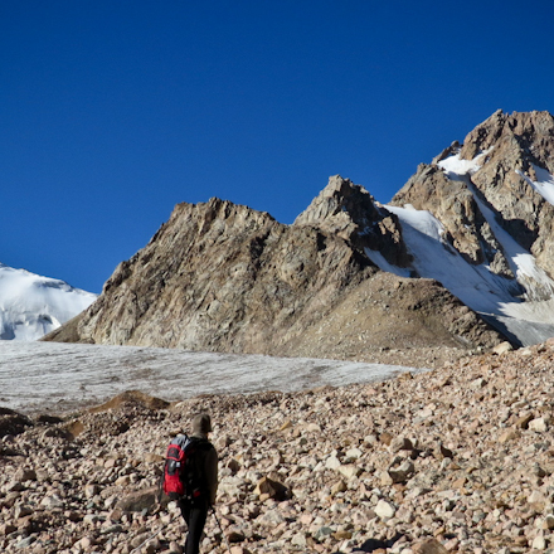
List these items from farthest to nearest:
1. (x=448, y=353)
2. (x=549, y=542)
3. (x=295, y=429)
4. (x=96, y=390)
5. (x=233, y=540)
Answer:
(x=448, y=353) → (x=96, y=390) → (x=295, y=429) → (x=233, y=540) → (x=549, y=542)

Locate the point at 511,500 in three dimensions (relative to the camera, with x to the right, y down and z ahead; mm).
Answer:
(2294, 2192, 5945)

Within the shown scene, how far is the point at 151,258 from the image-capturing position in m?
80.1

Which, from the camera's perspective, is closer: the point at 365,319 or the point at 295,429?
the point at 295,429

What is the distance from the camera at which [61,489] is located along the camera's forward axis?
827 cm

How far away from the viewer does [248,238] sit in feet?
250

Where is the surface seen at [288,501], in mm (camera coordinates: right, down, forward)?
(140, 2669, 7141)

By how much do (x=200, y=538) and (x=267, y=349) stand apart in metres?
58.7

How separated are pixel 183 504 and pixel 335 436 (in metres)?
3.98

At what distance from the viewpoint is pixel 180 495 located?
18.7 feet

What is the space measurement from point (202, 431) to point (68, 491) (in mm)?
3377

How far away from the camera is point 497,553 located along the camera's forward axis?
504 cm

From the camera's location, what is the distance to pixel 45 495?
7.99 metres

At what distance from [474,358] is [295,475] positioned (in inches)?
262

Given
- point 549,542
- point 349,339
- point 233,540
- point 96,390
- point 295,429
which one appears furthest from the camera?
point 349,339

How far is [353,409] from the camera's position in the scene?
10.8 m

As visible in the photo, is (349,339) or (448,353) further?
(349,339)

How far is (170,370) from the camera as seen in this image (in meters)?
28.7

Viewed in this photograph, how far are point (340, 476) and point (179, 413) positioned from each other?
675 centimetres

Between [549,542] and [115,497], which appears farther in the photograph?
[115,497]

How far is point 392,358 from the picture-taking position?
132 ft

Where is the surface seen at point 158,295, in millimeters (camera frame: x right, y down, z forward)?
(-14581, 2428, 76166)

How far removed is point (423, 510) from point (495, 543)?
1061mm
